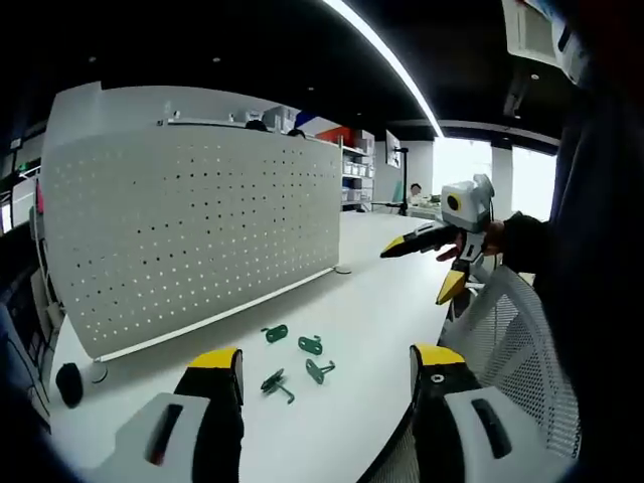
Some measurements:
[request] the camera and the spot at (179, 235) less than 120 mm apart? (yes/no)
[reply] no
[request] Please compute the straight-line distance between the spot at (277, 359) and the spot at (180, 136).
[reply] 395 mm
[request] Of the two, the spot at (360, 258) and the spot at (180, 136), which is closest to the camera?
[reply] the spot at (180, 136)
